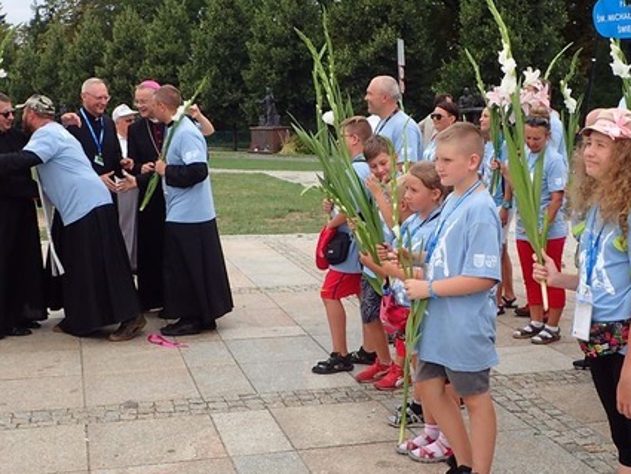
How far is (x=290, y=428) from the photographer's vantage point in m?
5.14

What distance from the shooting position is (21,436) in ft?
16.6

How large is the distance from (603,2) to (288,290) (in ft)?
17.2

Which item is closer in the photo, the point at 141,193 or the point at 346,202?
the point at 346,202

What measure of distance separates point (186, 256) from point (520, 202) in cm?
409

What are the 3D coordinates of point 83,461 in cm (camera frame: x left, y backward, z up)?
(115, -467, -112)

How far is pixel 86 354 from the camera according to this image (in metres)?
6.88

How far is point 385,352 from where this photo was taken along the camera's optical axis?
601cm

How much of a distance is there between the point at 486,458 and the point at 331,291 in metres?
2.28

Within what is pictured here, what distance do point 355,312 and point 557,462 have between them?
3783 millimetres

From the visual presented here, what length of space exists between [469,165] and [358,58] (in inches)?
1345

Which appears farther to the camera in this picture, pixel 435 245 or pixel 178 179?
pixel 178 179

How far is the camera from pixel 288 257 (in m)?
11.4

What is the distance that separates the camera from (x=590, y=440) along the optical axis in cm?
487

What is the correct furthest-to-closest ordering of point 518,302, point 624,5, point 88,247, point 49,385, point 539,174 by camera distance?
point 518,302, point 88,247, point 49,385, point 624,5, point 539,174

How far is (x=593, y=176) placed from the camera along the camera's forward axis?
3290 millimetres

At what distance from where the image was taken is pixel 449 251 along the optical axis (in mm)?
3870

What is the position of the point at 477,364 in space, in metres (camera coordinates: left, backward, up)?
(-0.68, -3.92, -0.54)

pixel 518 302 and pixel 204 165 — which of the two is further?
pixel 518 302

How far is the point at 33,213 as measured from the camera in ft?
25.5

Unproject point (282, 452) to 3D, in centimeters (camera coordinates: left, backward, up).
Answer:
(17, -477, -110)

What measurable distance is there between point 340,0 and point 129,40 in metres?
15.8

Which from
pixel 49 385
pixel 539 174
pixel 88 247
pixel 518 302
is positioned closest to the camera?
pixel 539 174
